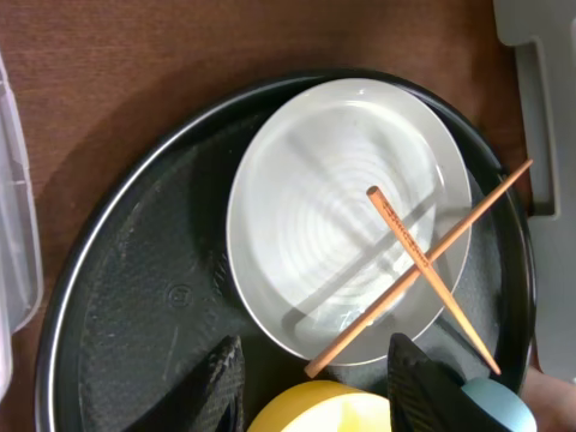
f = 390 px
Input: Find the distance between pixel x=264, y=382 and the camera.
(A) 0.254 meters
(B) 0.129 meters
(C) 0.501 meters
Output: A
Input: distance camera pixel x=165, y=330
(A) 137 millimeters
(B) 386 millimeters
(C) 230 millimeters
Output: C
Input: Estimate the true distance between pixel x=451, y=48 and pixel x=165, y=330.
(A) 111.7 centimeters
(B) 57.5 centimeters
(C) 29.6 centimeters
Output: C
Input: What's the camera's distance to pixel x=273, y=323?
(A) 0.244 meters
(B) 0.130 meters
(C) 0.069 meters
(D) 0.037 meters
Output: A
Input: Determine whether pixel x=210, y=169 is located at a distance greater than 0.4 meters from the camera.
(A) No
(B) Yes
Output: A
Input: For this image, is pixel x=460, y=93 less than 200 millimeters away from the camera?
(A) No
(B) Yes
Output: A
